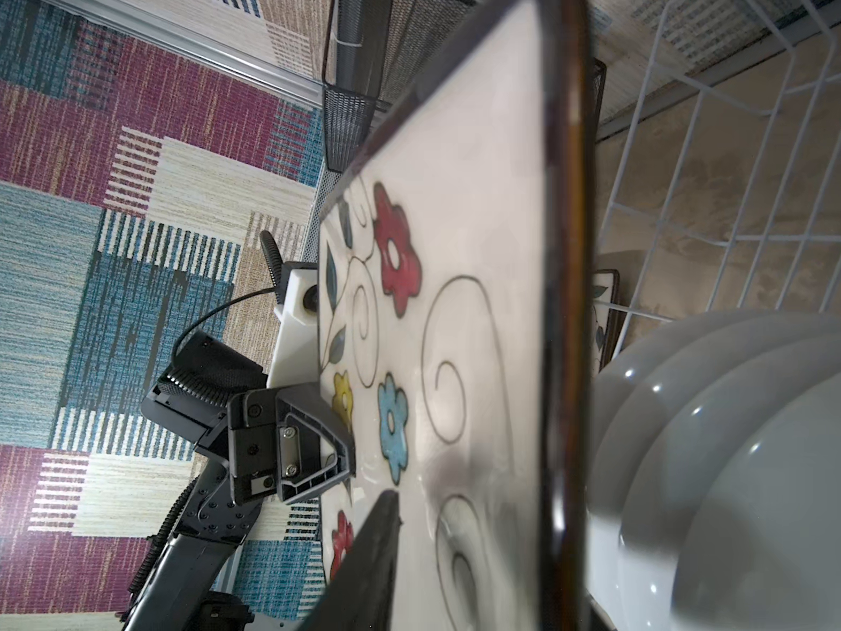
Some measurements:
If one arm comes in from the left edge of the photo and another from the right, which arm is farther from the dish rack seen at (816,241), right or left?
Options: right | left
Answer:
left
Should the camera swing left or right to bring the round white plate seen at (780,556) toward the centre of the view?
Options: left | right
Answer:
right
